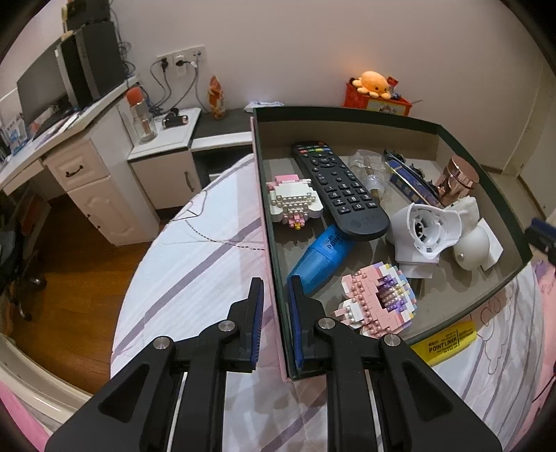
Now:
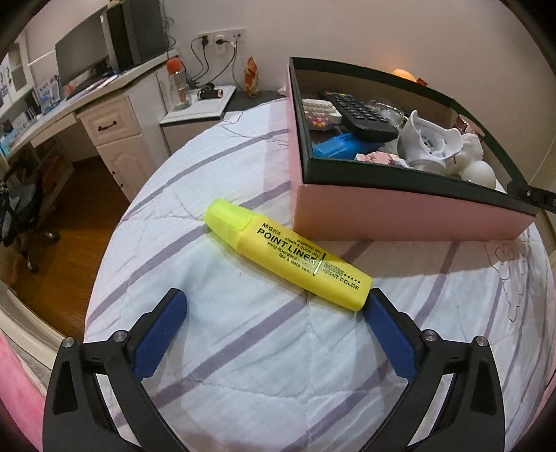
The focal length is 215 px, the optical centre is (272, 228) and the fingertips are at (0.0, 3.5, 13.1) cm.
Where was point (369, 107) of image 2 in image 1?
[352, 173]
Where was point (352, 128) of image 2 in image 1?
[336, 229]
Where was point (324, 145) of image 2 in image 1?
[304, 261]
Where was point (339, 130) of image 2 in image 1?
[320, 222]
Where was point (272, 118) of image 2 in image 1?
[241, 202]
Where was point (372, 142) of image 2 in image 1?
[359, 240]
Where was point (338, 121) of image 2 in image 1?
[319, 215]
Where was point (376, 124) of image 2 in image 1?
[364, 217]
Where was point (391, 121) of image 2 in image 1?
[378, 195]
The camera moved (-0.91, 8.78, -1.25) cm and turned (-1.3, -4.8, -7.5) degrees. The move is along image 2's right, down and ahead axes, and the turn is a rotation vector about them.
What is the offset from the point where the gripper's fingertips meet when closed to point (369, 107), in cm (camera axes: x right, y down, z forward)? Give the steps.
In image 1: (352, 173)
Lens distortion: too large to triangulate
Estimated depth ≈ 19.6 cm
Right of the camera ≈ 10.9 cm
Down from the camera ≈ -13.6 cm
From the fingertips = (right, down, depth) - fingertips = (10.9, -13.6, 19.6) - (0.0, 3.5, 13.1) = (10.9, -17.1, 6.5) cm
Would the fingertips close on that exact spot? no
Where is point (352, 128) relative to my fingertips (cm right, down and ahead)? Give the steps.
In image 1: (336, 229)
Lens distortion: too large to triangulate
Estimated depth ≈ 15.6 cm
Right of the camera ≈ 6.7 cm
Down from the camera ≈ -8.4 cm
From the fingertips = (right, down, depth) - fingertips = (6.7, -8.4, 15.6) - (0.0, 3.5, 13.1) = (6.7, -11.9, 2.5) cm
Would the fingertips close on that exact spot? no
